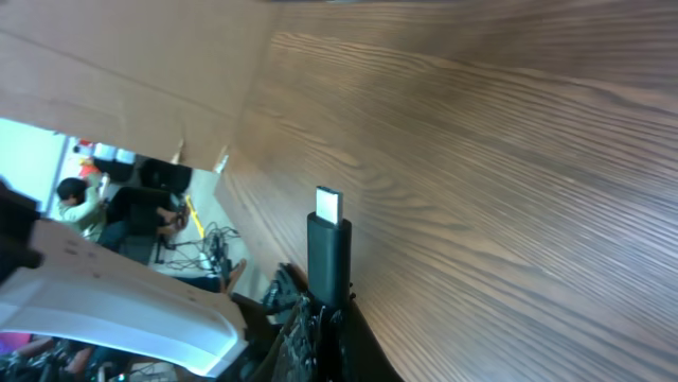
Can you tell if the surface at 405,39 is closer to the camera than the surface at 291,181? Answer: yep
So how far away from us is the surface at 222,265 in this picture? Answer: approximately 256.6cm
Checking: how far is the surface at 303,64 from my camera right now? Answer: approximately 66.7cm
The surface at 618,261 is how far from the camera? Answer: approximately 25.7cm
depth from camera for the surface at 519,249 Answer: approximately 31.0cm
